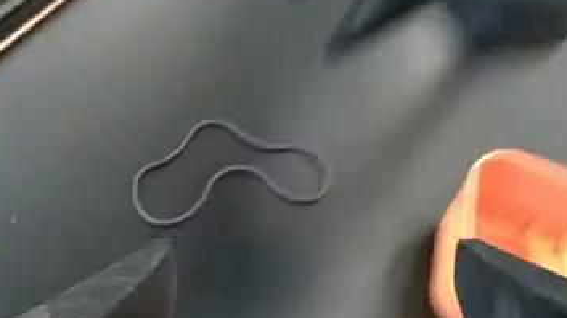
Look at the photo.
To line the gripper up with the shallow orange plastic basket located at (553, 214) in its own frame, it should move 168 mm right and 82 mm down.
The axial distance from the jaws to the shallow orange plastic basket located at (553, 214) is 203 mm.
